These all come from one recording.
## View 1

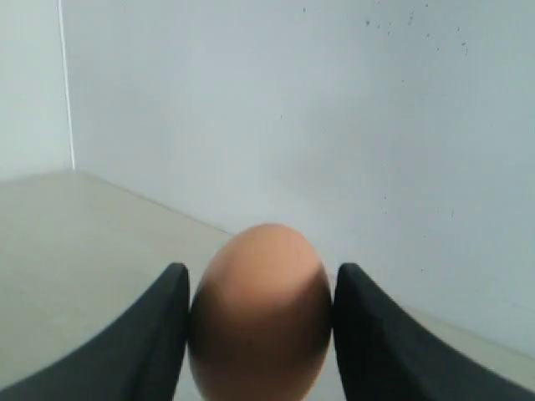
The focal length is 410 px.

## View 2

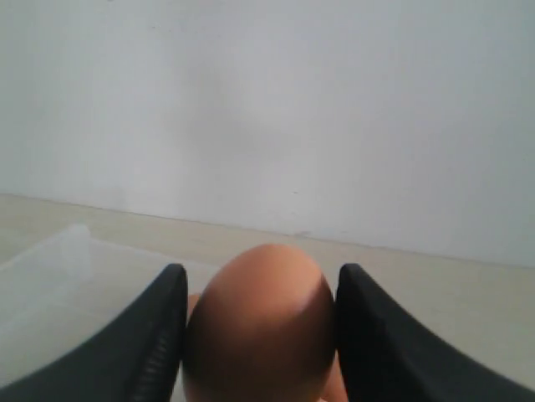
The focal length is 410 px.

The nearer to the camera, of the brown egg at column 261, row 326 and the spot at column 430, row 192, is the brown egg at column 261, row 326.
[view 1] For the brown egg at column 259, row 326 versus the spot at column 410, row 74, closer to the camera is the brown egg at column 259, row 326.
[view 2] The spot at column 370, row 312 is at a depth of 91mm.
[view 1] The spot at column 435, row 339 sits 80mm from the camera.
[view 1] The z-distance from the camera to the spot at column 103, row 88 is 692mm.
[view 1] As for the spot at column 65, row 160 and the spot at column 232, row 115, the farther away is the spot at column 65, row 160.
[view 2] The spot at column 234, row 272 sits 106mm from the camera.
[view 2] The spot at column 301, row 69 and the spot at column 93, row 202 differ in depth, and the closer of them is the spot at column 301, row 69.
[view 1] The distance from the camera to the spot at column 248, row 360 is 101mm.
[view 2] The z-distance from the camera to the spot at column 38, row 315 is 431mm.
